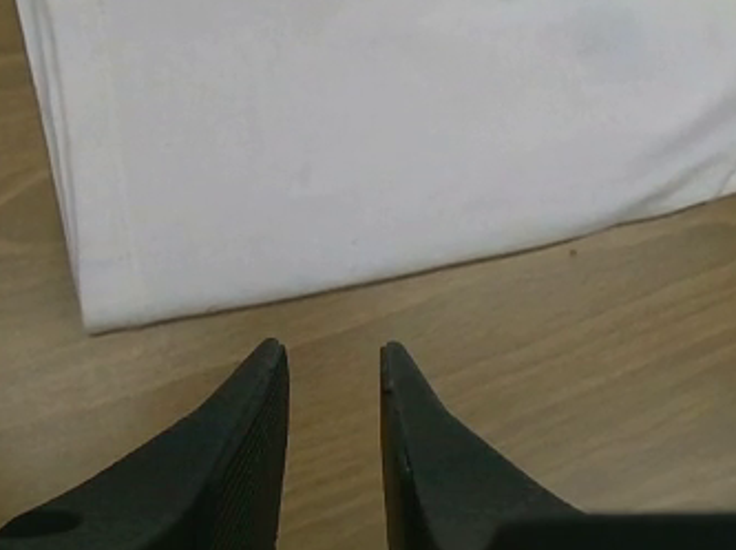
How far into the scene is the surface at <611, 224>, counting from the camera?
0.311 m.
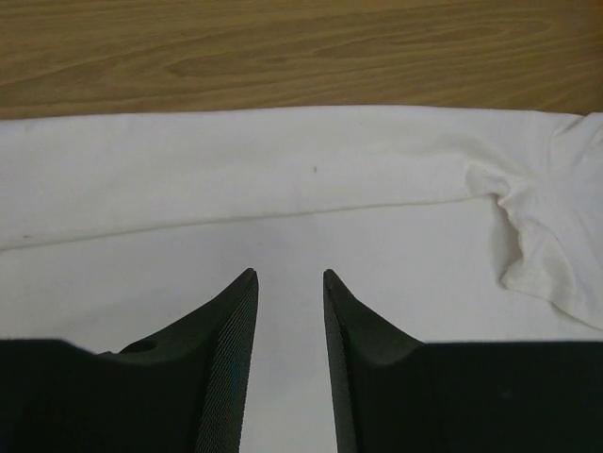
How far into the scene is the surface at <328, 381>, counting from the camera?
0.270 m.
